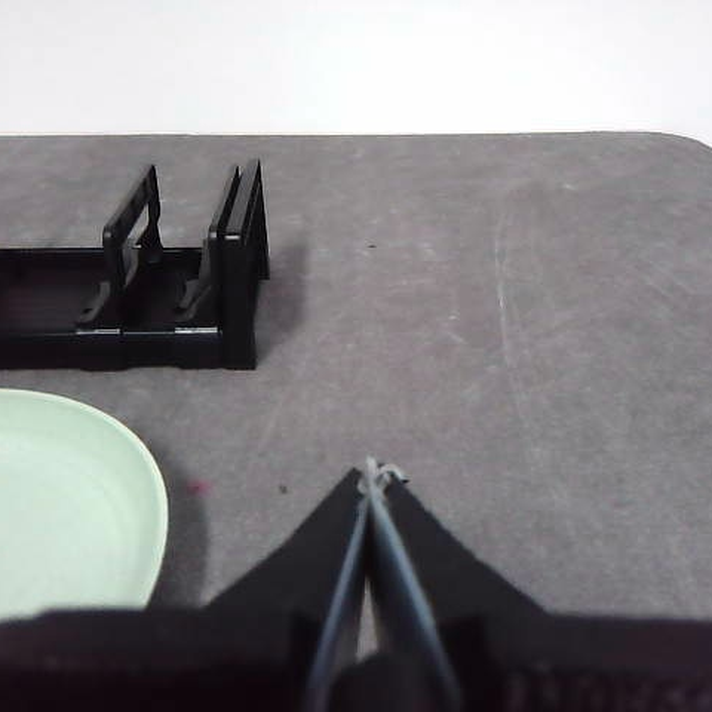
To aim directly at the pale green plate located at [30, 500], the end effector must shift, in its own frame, down.
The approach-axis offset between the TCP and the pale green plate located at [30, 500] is 13.4 centimeters.
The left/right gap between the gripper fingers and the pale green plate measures 14.4 centimeters left.
